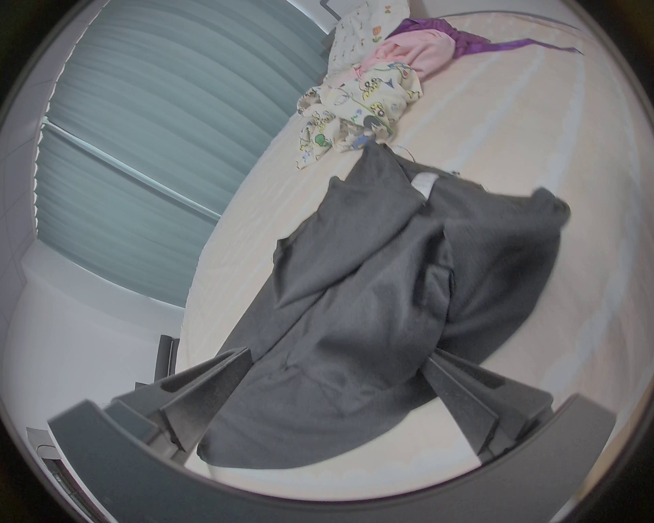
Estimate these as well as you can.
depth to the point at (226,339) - 0.29 m.
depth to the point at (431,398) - 0.08 m.
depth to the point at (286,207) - 0.32 m.
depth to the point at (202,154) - 1.08 m.
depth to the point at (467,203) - 0.10 m.
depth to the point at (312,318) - 0.16 m.
